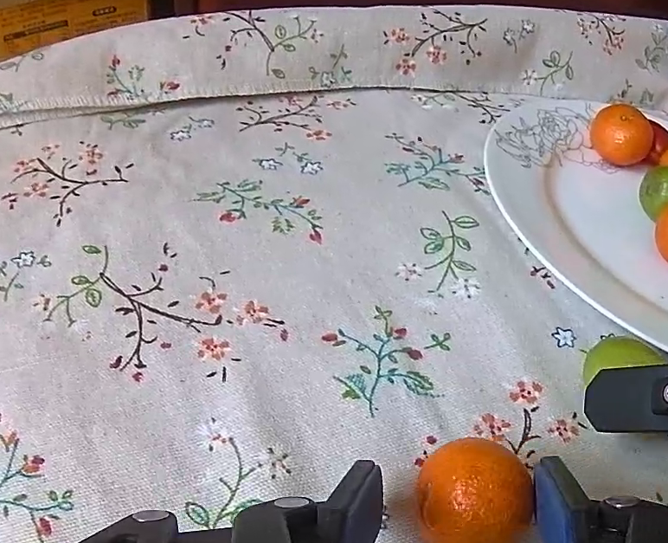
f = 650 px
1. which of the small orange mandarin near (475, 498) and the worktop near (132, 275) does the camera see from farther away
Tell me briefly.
I think the worktop.
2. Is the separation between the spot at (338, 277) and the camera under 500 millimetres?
Yes.
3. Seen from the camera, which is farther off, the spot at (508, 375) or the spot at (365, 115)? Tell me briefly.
The more distant is the spot at (365, 115).
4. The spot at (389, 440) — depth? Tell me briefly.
Roughly 187 millimetres from the viewpoint.
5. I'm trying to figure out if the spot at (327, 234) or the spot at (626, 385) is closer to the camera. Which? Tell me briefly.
The spot at (626, 385) is closest.
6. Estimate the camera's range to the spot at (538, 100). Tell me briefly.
Maybe 366 millimetres.
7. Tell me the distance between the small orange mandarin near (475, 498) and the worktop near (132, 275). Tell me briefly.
It comes to 146 millimetres.
